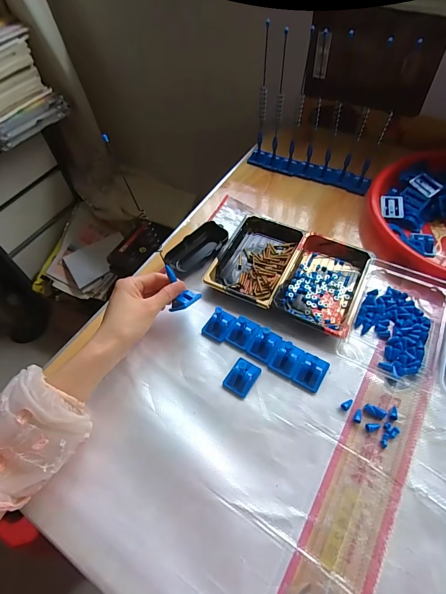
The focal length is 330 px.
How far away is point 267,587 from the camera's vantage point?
12.39 inches

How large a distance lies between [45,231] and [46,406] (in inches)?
38.90

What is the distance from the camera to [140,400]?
1.381ft

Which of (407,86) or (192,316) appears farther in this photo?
(407,86)

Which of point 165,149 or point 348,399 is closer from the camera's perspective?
point 348,399

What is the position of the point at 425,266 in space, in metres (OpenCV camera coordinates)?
(0.299, -0.045, 0.492)

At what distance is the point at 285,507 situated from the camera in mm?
350

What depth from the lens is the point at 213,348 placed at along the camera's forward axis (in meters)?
0.459

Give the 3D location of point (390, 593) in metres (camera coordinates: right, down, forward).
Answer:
(0.155, 0.275, 0.309)

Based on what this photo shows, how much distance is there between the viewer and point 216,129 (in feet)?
3.816

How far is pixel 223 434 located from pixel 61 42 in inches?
41.73

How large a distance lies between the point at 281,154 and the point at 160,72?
0.636m

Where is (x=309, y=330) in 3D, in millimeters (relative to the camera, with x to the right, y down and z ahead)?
(119, 46, 462)

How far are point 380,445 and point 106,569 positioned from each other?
31.4 cm

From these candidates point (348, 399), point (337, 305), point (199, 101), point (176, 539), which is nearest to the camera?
point (176, 539)

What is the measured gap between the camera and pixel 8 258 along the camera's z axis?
1077 mm

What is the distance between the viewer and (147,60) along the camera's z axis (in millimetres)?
1009

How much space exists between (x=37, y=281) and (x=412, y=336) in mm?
1141

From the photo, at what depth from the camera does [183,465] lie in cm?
37.3

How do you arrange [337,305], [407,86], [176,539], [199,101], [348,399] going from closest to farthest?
[176,539] → [348,399] → [337,305] → [407,86] → [199,101]

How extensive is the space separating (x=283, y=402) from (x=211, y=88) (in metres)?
1.053

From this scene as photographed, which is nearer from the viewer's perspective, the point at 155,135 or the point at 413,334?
the point at 413,334

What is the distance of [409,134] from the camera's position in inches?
27.66
